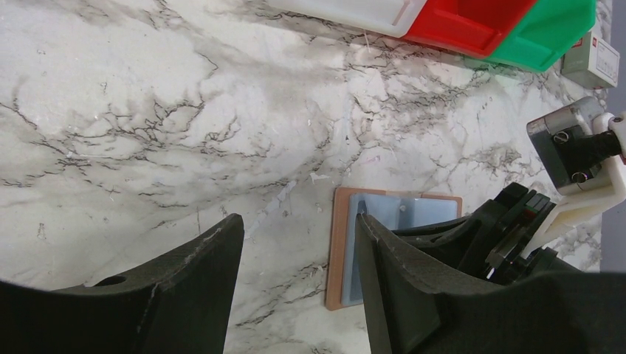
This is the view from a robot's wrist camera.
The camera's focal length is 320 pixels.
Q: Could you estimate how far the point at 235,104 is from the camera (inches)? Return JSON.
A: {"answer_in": 8.8}
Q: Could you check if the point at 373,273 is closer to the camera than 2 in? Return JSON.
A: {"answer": false}
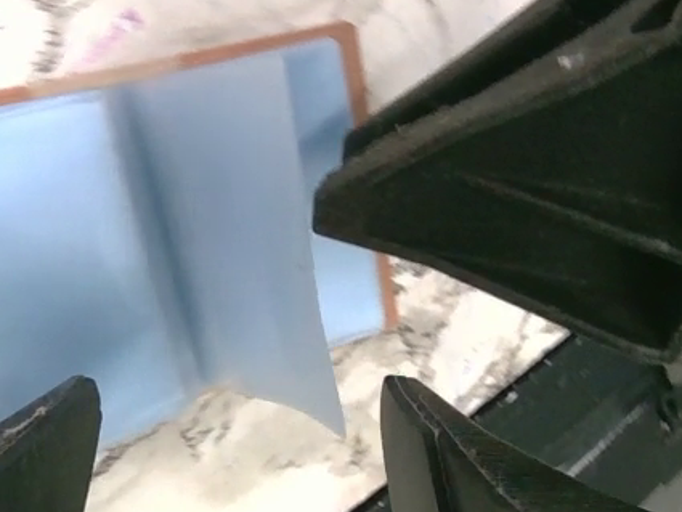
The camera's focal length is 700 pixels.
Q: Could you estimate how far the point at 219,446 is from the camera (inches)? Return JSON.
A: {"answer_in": 9.1}
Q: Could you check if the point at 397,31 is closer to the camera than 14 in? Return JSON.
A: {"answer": true}
